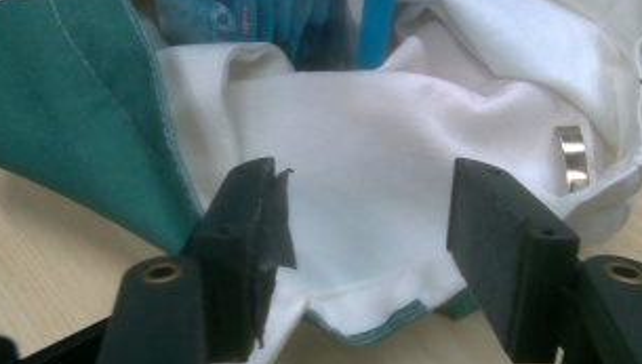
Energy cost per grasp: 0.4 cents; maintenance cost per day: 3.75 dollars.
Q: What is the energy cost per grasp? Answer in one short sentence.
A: The energy cost per grasp is 0.4 cents.
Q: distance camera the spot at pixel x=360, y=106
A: around 0.168 metres
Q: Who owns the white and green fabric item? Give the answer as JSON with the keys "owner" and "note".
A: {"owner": null, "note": "The photo doesn't show who owns it."}
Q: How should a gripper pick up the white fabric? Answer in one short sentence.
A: Pinch a raised fold of the fabric gently and lift it slowly so it doesn't snag.
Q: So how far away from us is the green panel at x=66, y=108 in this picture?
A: around 0.160 metres
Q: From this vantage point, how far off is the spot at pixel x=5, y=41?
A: around 0.165 metres
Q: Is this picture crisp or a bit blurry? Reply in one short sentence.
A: The picture is a bit soft and blurry.
